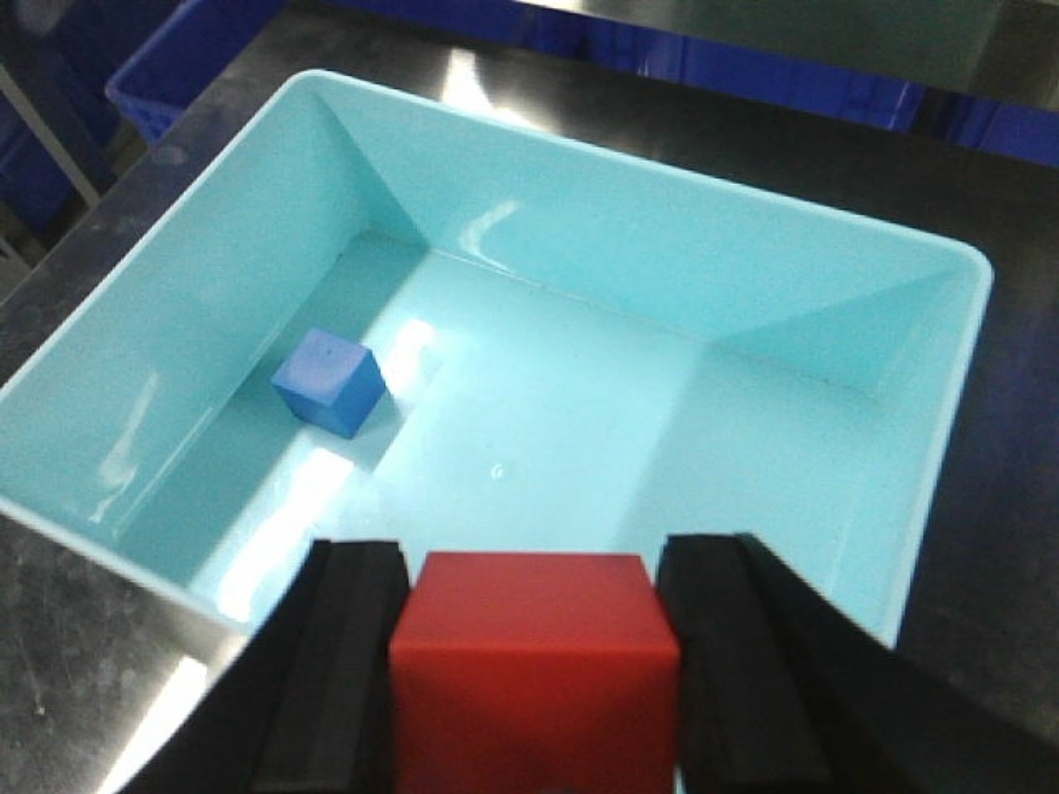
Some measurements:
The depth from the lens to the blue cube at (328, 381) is 15 inches.
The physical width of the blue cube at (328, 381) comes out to 2 inches.
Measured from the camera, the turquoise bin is 16 inches away.
